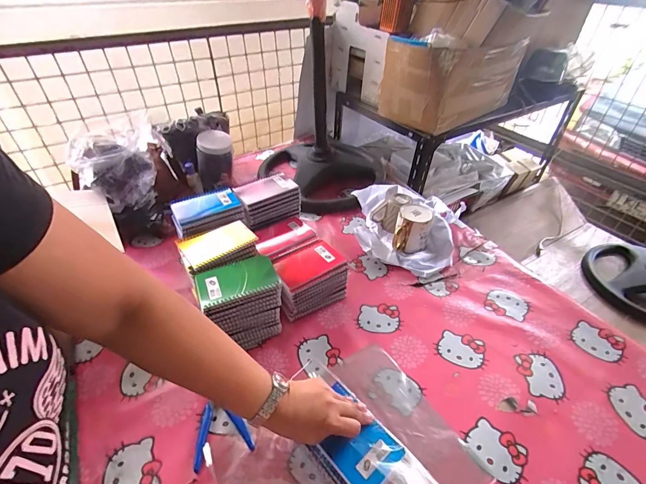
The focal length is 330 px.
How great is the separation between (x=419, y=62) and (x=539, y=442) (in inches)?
32.97

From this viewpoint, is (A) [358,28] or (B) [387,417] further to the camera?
(A) [358,28]

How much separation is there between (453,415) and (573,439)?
0.174 m

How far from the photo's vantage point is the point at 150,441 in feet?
1.623

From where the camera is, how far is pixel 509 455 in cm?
48.5

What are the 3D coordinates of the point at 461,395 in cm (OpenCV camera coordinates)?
(22.9, 25.4, 55.0)

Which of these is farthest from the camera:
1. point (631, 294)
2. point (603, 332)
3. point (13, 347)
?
point (631, 294)

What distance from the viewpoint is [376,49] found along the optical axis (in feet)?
3.200

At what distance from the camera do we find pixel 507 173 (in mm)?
1258

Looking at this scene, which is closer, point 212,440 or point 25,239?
point 25,239

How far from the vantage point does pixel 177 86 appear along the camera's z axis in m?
0.963

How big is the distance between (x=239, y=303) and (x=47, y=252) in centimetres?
31.1

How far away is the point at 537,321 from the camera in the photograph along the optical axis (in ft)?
2.178

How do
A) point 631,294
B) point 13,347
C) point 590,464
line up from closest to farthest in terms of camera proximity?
point 13,347
point 590,464
point 631,294

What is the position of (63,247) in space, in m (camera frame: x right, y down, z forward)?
(-0.209, 0.004, 0.269)

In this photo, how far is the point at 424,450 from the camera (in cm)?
49.1

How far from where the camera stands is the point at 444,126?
95.0 cm

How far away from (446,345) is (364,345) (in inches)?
6.08

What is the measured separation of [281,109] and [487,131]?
3.321ft

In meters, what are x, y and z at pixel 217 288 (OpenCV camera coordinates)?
(-0.179, 0.079, 0.565)

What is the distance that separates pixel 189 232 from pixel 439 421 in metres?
0.561

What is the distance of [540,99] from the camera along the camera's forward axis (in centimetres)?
124.3

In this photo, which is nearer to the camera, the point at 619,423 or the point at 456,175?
the point at 619,423
